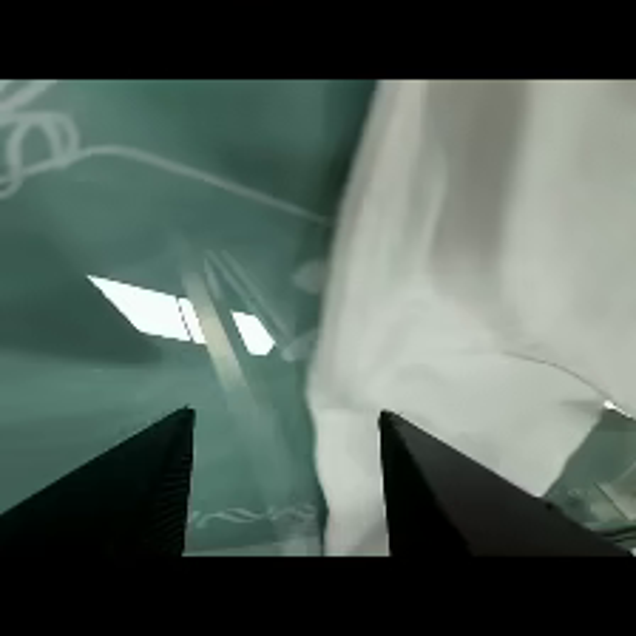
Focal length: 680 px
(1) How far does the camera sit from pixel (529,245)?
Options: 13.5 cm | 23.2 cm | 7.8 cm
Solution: 23.2 cm
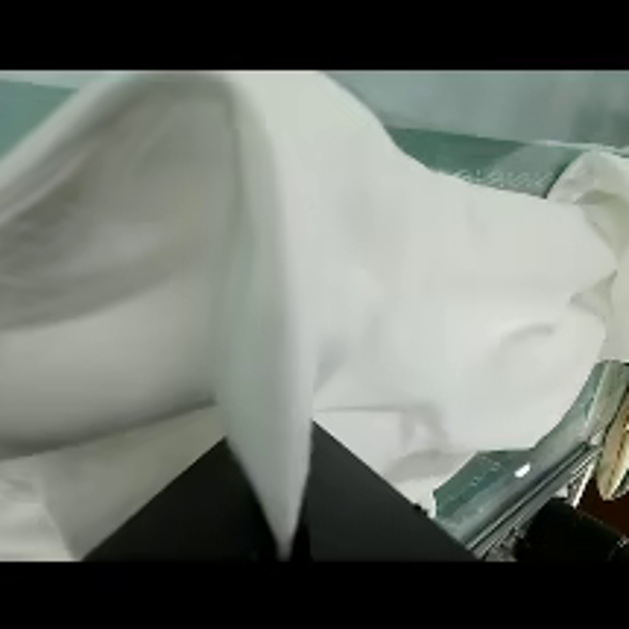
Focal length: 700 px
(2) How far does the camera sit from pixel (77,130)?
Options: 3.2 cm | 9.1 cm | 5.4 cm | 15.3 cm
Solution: 15.3 cm
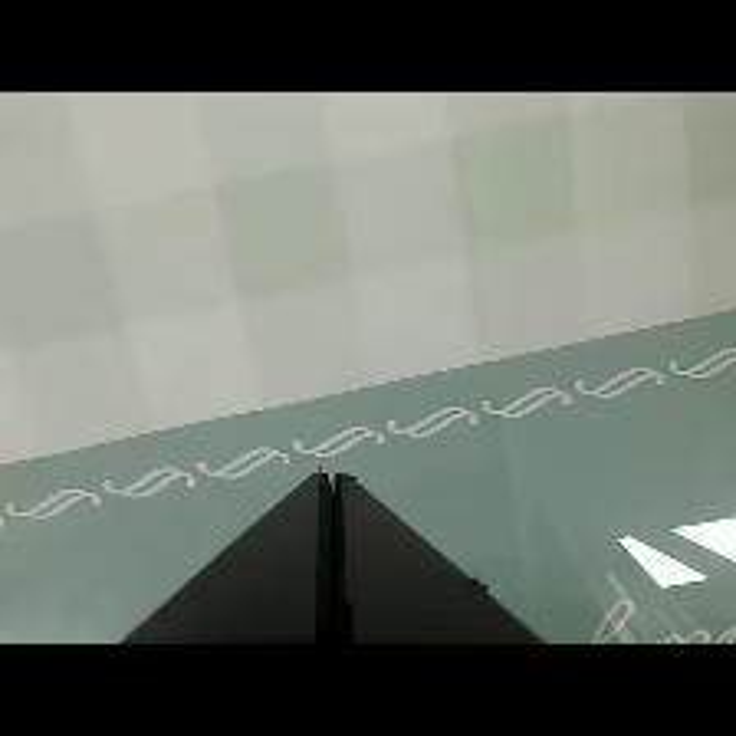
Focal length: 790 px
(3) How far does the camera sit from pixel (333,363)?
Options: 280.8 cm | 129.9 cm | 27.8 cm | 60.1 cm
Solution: 27.8 cm
